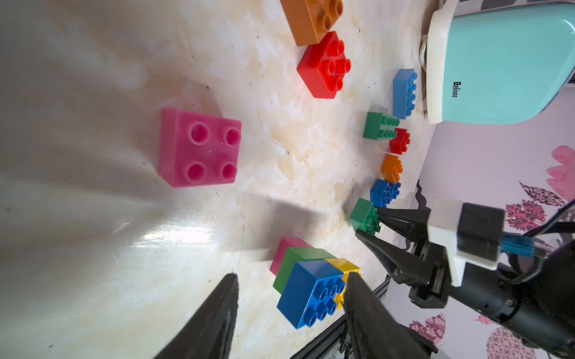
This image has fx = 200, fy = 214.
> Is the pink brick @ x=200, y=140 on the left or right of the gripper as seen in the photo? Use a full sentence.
To line up with the pink brick @ x=200, y=140, the gripper must shift left.
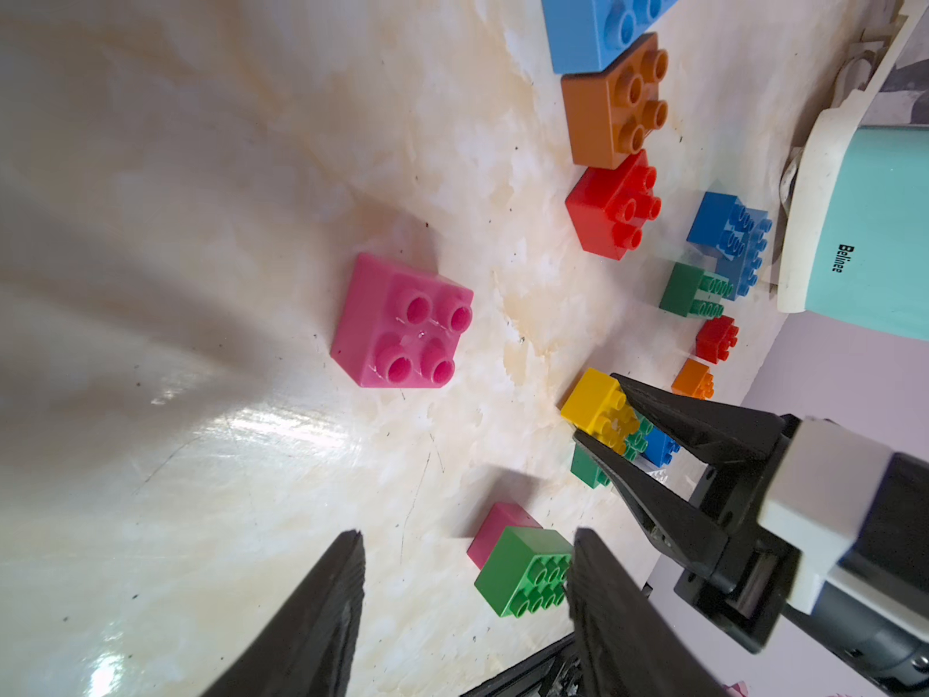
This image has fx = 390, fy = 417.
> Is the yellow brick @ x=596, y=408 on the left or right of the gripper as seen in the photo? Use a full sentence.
To line up with the yellow brick @ x=596, y=408, the gripper must shift right.
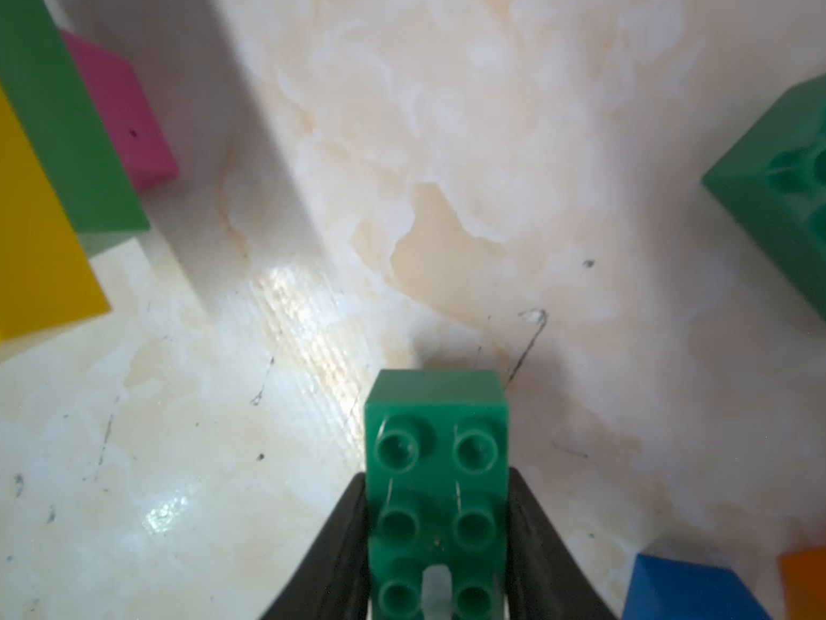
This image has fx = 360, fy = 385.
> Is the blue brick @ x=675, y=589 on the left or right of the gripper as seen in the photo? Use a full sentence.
To line up with the blue brick @ x=675, y=589, the gripper must shift right.
